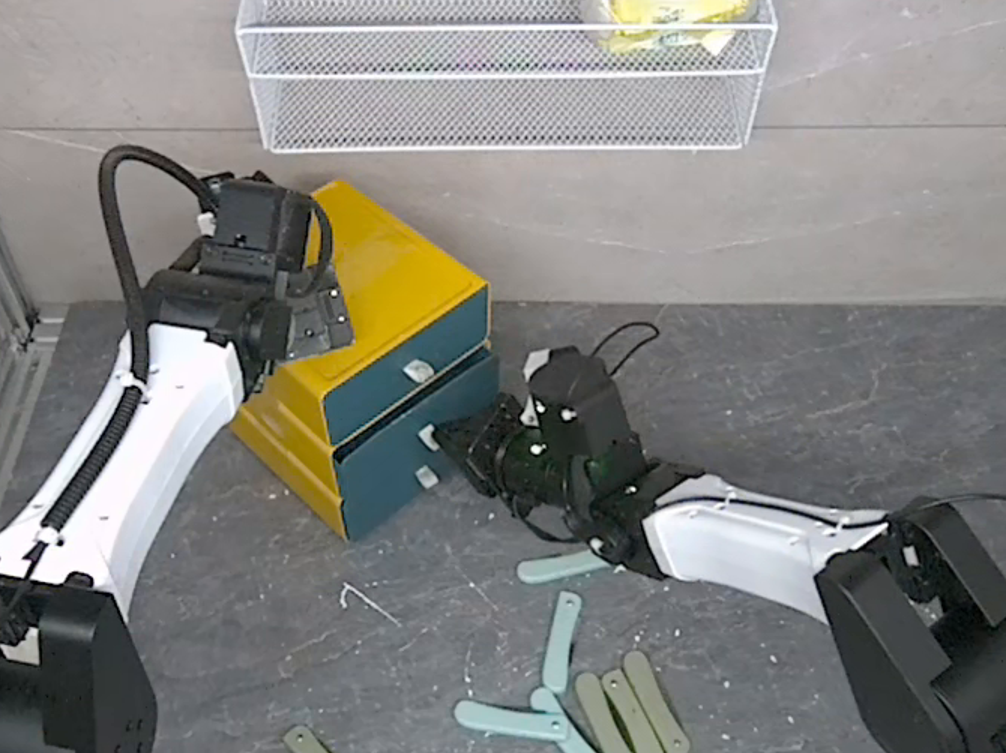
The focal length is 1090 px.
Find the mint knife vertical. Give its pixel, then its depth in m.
(559, 650), 0.963 m
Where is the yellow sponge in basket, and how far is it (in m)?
(641, 15), 0.865 m
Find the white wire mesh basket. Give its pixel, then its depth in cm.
(584, 50), 91.2 cm
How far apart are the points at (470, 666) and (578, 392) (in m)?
0.310
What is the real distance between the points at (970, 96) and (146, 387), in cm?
85.9
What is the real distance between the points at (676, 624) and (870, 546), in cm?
39.4
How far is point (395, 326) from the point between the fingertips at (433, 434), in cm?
12.0
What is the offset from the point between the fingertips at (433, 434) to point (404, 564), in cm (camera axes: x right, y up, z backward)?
-2.9, -12.3, -4.1
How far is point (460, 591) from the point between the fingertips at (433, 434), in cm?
15.0
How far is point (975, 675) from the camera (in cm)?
57.8
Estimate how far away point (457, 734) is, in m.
0.922
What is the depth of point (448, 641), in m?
0.976
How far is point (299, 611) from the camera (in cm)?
99.8
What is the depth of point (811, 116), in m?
1.075
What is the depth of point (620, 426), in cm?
80.1
